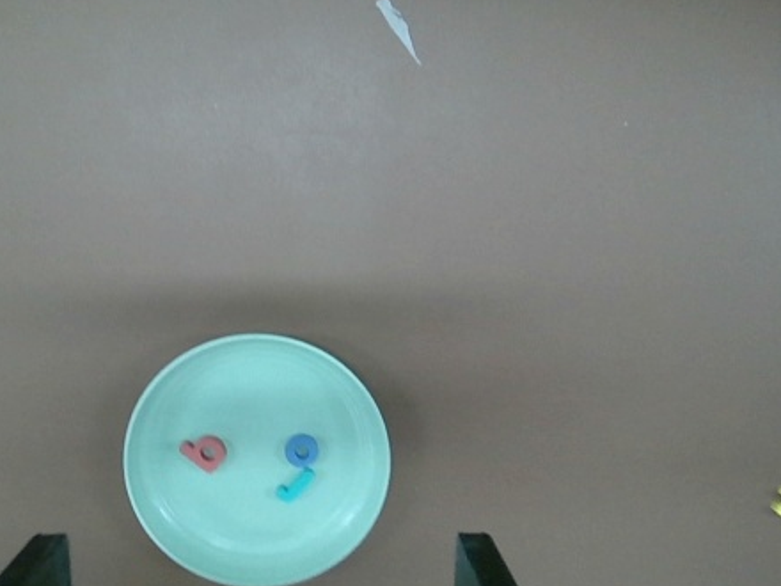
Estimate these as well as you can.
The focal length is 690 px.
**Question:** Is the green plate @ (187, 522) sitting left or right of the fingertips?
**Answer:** left

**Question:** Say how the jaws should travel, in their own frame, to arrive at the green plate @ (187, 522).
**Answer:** left: 3.3 inches, then down: 5.9 inches, then forward: 14.0 inches

